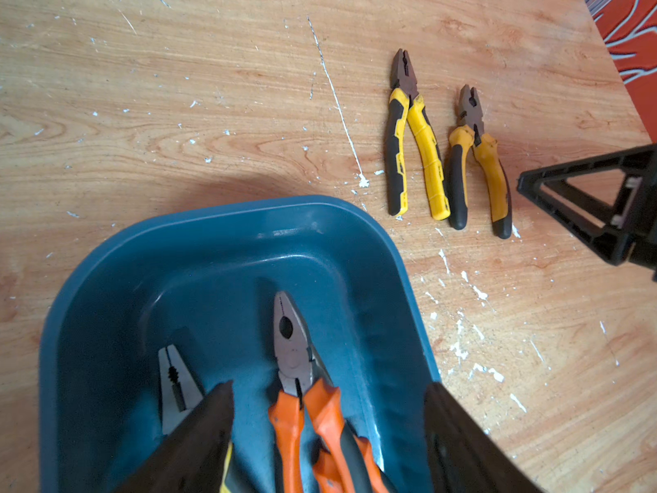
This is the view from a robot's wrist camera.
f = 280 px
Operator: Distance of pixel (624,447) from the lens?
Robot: 26.6 cm
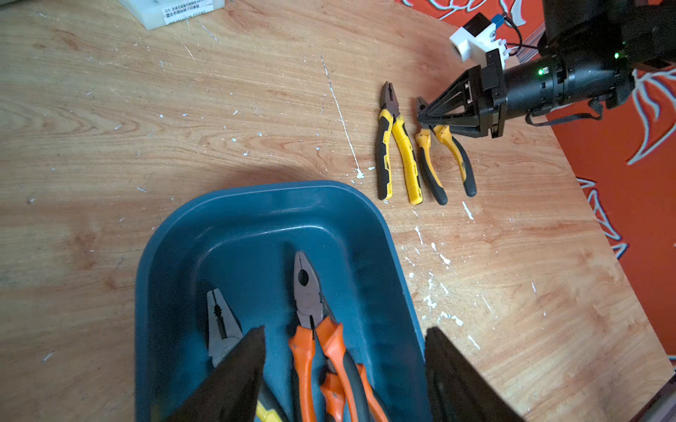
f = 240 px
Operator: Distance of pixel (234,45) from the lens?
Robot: 27.9 cm
